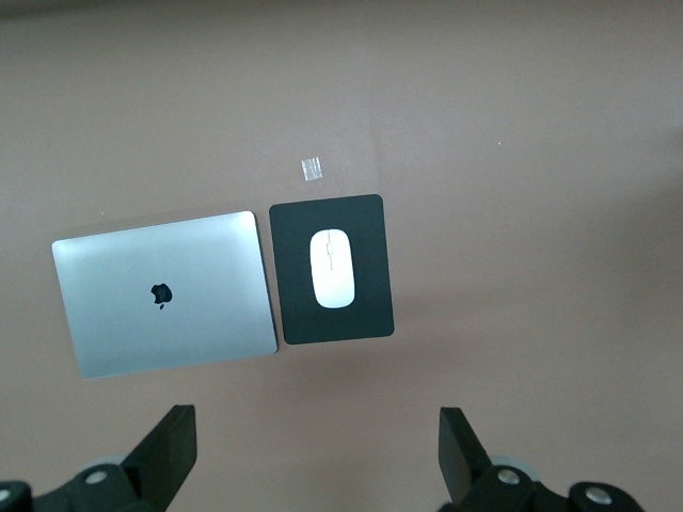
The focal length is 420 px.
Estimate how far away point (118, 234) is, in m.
0.59
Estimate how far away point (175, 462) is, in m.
0.13
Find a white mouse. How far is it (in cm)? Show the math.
Location: (331, 248)
Edge pixels: (327, 229), (336, 308)
Span in the image = √((336 - 327)² + (308 - 229)²) = 80 px
Actual span ≈ 11.4 cm
Distance from the camera = focal length × actual span / span in the image = 420 × 11.4 / 80 = 59.9 cm
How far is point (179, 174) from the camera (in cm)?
59.0
